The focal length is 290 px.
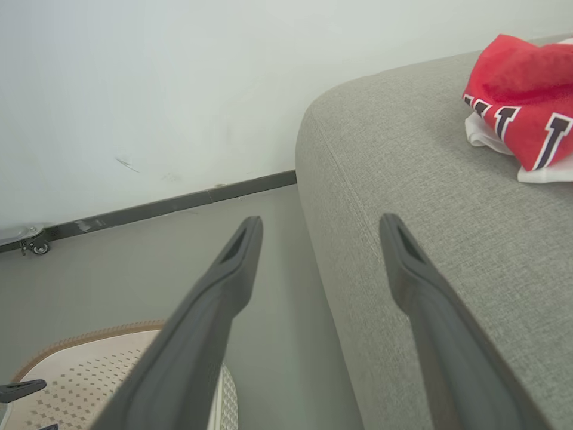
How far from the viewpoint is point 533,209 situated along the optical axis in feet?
0.587

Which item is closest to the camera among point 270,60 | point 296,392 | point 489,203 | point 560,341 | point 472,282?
point 560,341

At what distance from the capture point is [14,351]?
64.2cm

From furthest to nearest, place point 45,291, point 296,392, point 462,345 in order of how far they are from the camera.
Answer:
point 45,291
point 296,392
point 462,345

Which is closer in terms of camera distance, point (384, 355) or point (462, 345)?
point (462, 345)

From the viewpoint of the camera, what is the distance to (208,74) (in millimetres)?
657

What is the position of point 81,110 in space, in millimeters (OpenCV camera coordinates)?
(-456, -234, 676)

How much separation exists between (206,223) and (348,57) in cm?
54.4

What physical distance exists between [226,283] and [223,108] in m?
0.697

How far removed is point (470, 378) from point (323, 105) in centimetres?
38.9

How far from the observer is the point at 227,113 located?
72.0cm

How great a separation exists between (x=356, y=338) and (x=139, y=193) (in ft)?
2.545

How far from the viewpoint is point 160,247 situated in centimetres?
78.5

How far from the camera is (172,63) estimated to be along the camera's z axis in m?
0.634

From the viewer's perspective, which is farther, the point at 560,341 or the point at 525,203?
the point at 525,203

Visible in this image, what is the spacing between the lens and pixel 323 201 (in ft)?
1.066

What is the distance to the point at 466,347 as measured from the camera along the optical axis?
0.063m

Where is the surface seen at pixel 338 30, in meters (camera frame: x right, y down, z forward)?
(0.111, -0.397, 0.624)

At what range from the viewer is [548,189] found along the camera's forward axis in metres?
0.184

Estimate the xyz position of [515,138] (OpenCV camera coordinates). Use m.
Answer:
(0.153, -0.051, 0.186)

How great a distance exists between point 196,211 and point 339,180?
645 mm

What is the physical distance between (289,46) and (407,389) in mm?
662

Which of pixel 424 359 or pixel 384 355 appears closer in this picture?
pixel 424 359
